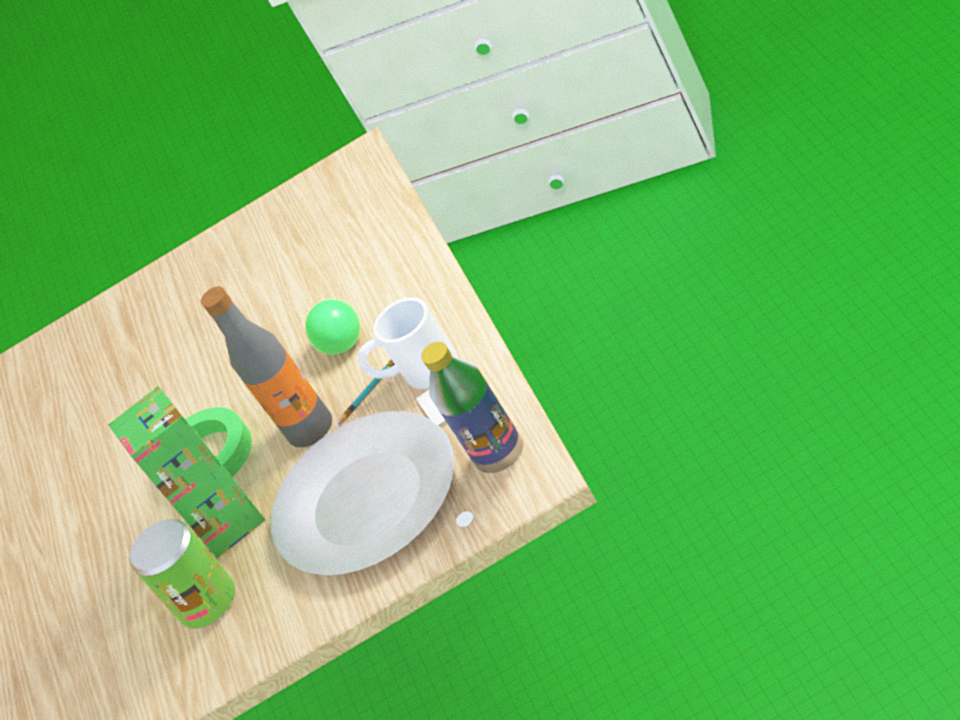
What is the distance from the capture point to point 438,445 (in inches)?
86.56

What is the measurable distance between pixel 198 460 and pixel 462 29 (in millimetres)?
1328

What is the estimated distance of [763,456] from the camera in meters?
2.994

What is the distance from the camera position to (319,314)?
7.731 feet

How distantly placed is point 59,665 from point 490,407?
58.2cm

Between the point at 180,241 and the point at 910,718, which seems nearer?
the point at 910,718

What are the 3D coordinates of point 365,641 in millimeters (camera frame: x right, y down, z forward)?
(-177, 435, 3082)

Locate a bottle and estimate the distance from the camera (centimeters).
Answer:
(471,410), 208.9 centimeters

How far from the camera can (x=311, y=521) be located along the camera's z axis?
2.217 metres

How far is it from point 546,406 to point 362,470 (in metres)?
1.048

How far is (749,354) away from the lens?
10.320 feet

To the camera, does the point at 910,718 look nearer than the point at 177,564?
No

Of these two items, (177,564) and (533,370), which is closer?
(177,564)

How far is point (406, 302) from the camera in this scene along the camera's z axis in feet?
7.484

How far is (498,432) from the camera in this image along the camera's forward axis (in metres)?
2.122

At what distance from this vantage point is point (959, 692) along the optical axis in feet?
8.492

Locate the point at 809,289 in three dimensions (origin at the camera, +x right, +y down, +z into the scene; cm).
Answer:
(52.6, -11.3, 318.5)

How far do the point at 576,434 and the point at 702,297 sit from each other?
318 millimetres
